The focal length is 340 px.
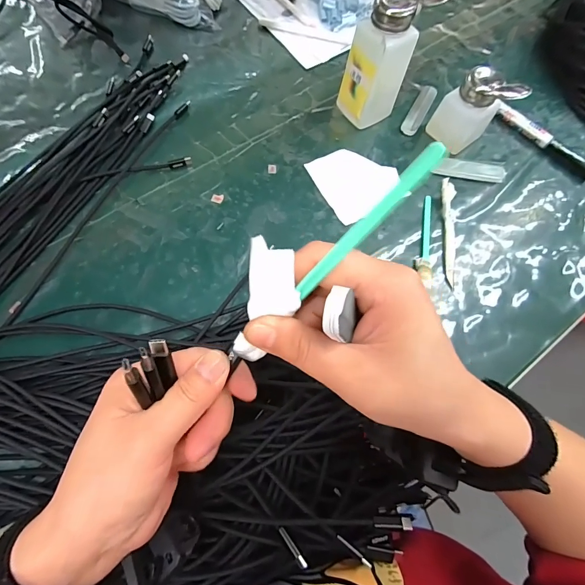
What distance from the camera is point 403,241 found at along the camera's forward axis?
384 mm

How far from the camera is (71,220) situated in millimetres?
362

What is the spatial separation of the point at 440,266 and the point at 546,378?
130.1 centimetres

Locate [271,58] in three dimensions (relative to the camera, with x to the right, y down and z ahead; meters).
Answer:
(-0.029, -0.319, 0.473)

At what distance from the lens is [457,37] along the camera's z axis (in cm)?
51.3

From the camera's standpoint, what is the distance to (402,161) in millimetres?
418

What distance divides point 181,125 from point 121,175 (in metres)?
0.099

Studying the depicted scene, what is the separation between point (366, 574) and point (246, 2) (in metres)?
0.673

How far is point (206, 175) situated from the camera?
1.297 ft

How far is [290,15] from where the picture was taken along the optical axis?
503 millimetres

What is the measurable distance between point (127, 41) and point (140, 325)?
0.402m

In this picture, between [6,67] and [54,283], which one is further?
[6,67]

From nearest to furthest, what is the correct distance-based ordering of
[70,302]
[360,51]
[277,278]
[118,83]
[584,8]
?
[277,278]
[70,302]
[360,51]
[118,83]
[584,8]

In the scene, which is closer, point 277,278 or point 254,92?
point 277,278

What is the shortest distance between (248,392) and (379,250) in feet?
0.845

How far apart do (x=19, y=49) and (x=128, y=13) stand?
15.3 centimetres

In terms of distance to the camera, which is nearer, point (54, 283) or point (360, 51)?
point (54, 283)

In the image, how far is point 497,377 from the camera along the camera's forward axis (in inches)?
13.40

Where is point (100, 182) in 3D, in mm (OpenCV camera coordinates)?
(-214, -122, 378)

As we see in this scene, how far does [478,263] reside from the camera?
1.237 feet

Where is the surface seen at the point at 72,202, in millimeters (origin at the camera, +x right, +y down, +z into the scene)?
(-237, -96, 365)

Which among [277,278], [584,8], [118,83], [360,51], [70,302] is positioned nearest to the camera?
[277,278]

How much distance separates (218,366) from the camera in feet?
0.546
